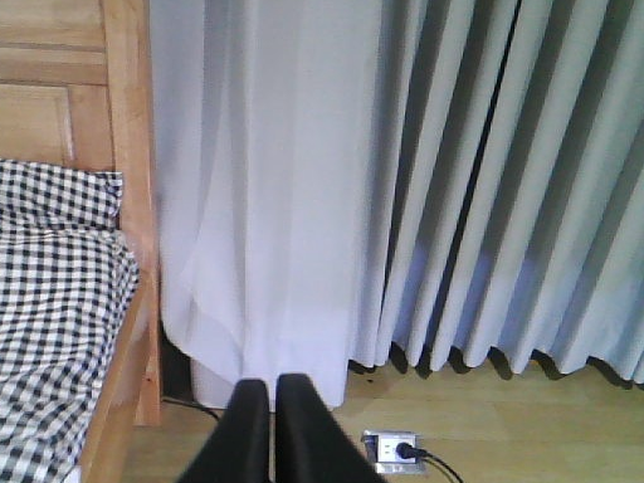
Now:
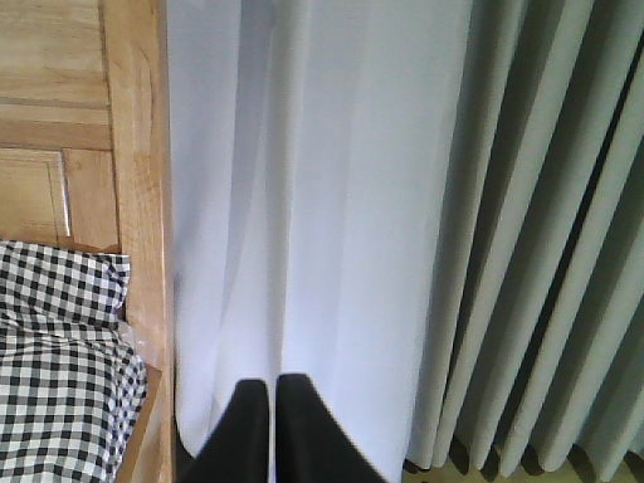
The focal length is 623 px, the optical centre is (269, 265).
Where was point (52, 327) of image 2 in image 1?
[62, 227]
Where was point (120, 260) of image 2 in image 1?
[114, 177]
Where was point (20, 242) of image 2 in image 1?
[34, 162]
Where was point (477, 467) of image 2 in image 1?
[412, 365]
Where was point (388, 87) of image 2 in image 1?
[323, 37]
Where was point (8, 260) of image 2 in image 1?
[26, 175]
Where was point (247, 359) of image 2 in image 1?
[218, 265]
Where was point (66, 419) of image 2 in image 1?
[81, 282]
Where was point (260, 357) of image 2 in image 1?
[229, 264]
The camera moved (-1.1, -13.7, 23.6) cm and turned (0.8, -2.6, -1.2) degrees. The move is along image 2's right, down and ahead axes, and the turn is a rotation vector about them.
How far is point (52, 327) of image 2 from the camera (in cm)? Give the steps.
Match in image 1: (62, 227)
Lens distortion: small
With the camera's turn undone = (62, 227) rotated by (-0.8, 2.6, 1.2) degrees = (94, 232)
Disparity in y = 232 − 327 = -95 px
Pixels from centre = 232 − 265 = -33 px
Depth = (focal length × move down − pixels from centre × move ahead) / disparity = (623 × (-13.7) − (-33) × 23.6) / (-95) = (-8535.1 − (-778.8)) / (-95) = -7756.3 / (-95) = 81.6 cm
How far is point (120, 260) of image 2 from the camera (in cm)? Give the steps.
Match in image 1: (114, 177)
Lens distortion: small
With the camera's turn undone = (114, 177) rotated by (-0.8, 2.6, 1.2) degrees = (146, 184)
Disparity in y = 184 − 260 = -76 px
Pixels from centre = 184 − 265 = -81 px
Depth = (focal length × move down − pixels from centre × move ahead) / disparity = (623 × (-13.7) − (-81) × 23.6) / (-76) = (-8535.1 − (-1911.6)) / (-76) = -6623.5 / (-76) = 87.2 cm
